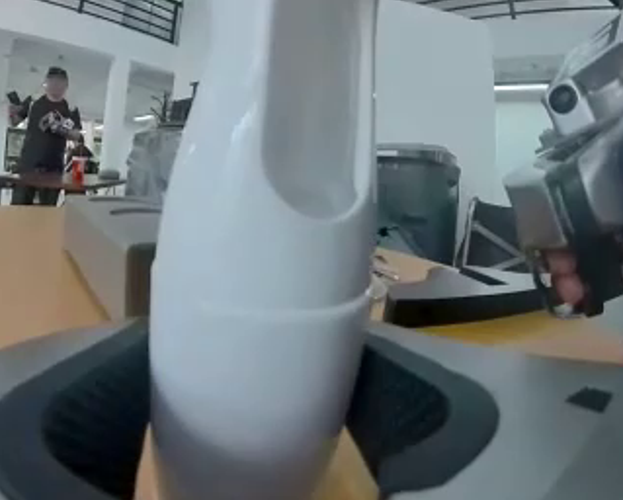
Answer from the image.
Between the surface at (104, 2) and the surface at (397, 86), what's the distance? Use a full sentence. Going straight from the surface at (104, 2) to the surface at (397, 86) covers 5.24 metres.
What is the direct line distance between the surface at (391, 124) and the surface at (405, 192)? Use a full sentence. The straight-line distance between the surface at (391, 124) and the surface at (405, 192) is 1.31 metres.
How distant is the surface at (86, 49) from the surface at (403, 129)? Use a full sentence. The distance separating the surface at (403, 129) and the surface at (86, 49) is roughly 4.89 metres.
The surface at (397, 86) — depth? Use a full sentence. Relative to the camera, the surface at (397, 86) sits at a depth of 2.68 metres.
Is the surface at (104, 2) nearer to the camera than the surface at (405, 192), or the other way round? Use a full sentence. In the depth comparison of the surface at (405, 192) and the surface at (104, 2), the closer one is the surface at (405, 192).
